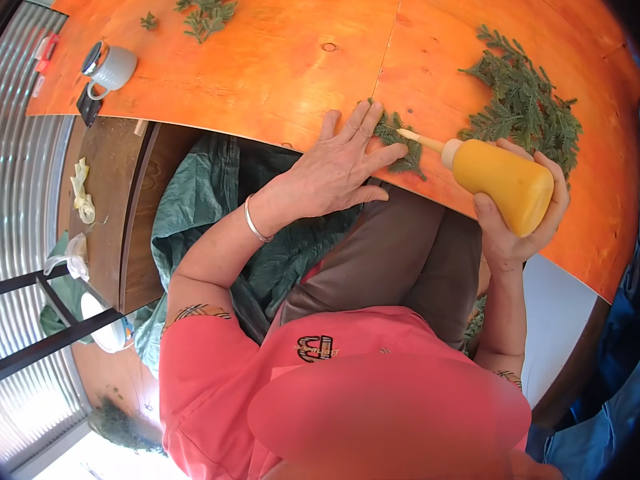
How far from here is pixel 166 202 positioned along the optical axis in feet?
1.397

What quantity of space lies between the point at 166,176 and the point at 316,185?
373mm

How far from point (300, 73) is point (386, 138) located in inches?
6.02

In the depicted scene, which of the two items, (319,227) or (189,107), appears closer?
(189,107)

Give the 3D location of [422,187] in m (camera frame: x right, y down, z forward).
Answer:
(0.132, -0.066, 0.293)

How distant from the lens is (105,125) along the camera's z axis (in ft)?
1.217

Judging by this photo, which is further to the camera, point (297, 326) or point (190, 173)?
point (190, 173)

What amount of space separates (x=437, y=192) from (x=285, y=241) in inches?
19.04

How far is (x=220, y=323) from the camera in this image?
0.812 feet

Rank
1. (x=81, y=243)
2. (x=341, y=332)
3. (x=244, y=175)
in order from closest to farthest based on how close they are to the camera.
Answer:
(x=341, y=332) < (x=81, y=243) < (x=244, y=175)

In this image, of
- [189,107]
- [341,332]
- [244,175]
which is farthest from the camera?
[244,175]

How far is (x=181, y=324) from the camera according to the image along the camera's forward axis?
224mm

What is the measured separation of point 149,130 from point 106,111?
0.185 m

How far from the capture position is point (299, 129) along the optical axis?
0.300 m

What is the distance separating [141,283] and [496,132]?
29.07 inches

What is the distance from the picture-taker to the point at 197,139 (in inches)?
18.01

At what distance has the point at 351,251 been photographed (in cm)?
39.6

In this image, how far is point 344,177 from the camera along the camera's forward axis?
26.3cm

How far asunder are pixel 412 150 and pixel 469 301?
29.4 centimetres

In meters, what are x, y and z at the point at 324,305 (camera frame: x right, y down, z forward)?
(0.008, 0.113, 0.417)

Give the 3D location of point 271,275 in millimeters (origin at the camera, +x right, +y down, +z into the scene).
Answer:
(-128, 96, 650)

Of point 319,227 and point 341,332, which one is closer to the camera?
point 341,332

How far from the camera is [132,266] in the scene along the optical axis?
1.380 ft
